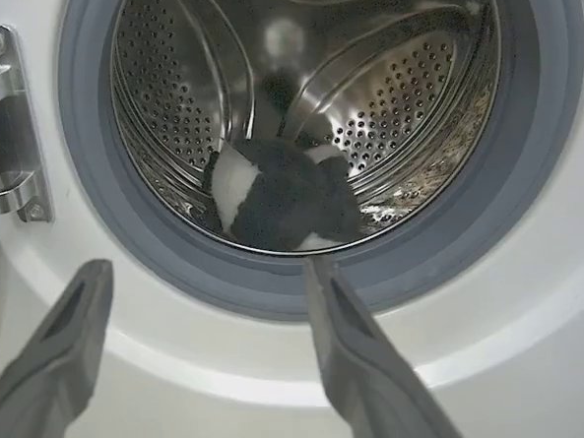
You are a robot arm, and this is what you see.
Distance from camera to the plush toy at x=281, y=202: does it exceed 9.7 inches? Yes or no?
Yes

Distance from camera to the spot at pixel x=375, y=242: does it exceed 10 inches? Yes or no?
Yes

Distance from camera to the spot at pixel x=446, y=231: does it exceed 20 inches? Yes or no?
No

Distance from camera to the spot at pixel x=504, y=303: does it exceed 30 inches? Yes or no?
No

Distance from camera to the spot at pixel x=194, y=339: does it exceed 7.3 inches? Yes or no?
Yes

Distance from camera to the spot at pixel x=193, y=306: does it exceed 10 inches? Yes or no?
Yes

